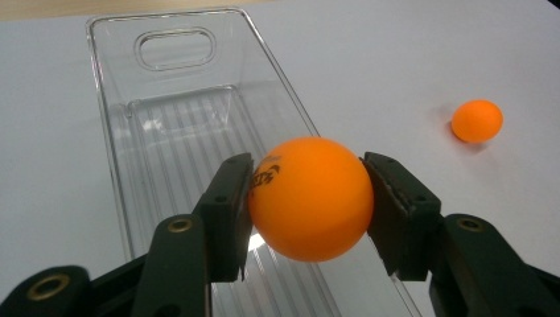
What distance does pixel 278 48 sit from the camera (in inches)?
11.68

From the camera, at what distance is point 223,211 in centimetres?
6.7

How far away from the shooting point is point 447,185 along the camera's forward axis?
0.814 ft

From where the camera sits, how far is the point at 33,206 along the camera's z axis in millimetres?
180

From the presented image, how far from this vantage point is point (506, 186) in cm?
25.9

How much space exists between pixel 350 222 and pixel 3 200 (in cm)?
21.9

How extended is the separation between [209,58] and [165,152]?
8.2cm

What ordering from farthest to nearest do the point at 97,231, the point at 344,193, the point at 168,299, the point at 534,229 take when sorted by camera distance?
the point at 534,229 → the point at 97,231 → the point at 344,193 → the point at 168,299

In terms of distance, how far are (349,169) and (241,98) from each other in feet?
0.642

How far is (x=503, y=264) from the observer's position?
5.2 cm

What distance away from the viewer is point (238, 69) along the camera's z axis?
0.889ft

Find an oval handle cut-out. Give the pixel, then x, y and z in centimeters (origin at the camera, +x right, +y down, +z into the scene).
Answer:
(175, 48), at (-9.8, -10.3, 26.6)

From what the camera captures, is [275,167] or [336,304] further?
[336,304]

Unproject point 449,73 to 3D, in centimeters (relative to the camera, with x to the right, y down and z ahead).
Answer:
(19.8, -10.0, 33.2)

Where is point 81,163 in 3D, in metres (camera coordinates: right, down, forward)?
(-0.139, 0.003, 0.199)

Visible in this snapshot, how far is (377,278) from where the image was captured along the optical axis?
19.7cm

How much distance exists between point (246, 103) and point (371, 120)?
0.118m

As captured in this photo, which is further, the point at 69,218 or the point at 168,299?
the point at 69,218
